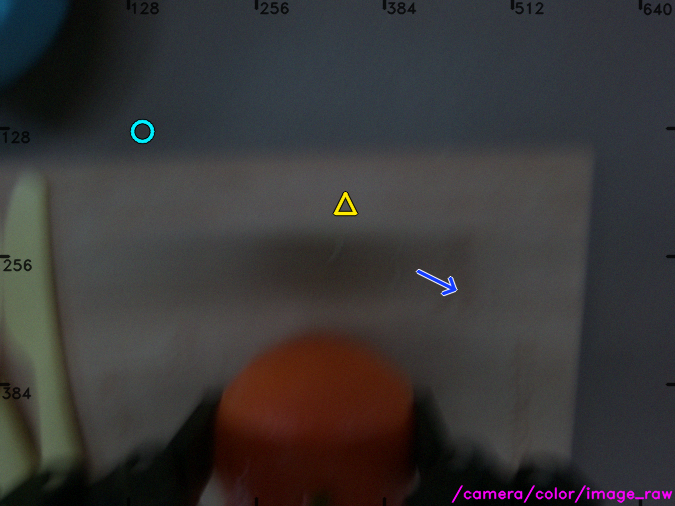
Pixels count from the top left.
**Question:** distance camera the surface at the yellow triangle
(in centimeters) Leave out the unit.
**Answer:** 17.2

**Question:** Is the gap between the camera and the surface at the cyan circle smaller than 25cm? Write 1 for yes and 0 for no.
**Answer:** 1

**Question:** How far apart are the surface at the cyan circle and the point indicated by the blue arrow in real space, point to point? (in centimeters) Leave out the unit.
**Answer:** 15.2

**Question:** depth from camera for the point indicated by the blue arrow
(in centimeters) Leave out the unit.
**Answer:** 18.0

